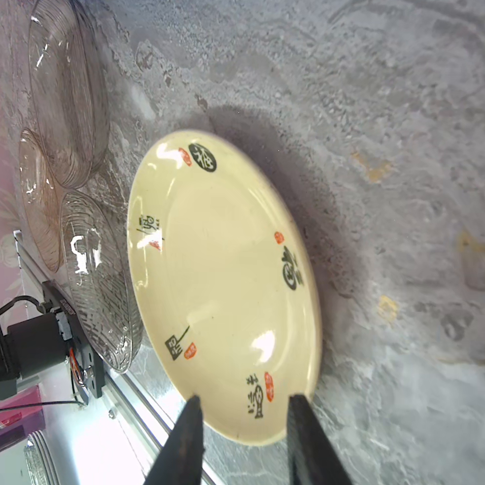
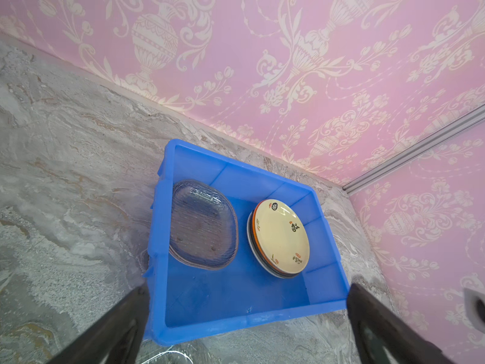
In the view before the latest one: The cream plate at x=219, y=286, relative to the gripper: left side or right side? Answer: Left
